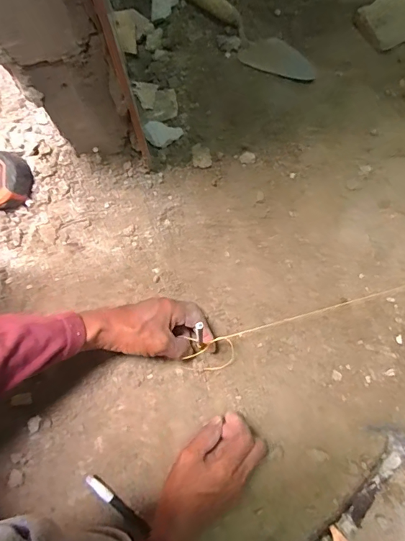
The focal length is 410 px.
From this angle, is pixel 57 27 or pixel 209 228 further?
pixel 209 228

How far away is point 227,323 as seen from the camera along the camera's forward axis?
593 millimetres

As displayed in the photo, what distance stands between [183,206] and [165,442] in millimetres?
338

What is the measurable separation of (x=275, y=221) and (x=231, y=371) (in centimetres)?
23.6

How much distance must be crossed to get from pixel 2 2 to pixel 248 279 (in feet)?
1.448

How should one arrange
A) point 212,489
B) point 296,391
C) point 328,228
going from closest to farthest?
point 212,489, point 296,391, point 328,228

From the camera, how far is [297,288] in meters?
0.607

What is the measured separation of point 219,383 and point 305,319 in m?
0.151

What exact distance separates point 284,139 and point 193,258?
0.257 meters

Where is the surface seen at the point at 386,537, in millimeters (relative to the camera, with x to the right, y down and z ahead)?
(220, 316, 518)

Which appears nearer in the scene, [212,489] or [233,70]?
[212,489]

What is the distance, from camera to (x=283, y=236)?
632 mm

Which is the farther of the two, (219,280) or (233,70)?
(233,70)

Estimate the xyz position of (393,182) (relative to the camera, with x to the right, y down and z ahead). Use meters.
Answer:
(0.305, -0.142, 0.647)

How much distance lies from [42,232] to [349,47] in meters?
0.646

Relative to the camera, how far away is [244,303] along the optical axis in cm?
60.4

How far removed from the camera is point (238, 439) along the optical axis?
48.4 cm

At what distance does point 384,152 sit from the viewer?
2.183 ft

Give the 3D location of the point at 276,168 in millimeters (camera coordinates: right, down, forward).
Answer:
(122, -168, 663)

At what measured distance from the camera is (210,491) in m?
0.462

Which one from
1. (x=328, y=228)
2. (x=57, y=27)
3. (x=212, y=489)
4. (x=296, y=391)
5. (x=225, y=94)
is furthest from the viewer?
(x=225, y=94)

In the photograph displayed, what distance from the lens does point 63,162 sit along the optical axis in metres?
0.618

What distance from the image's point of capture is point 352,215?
632 mm
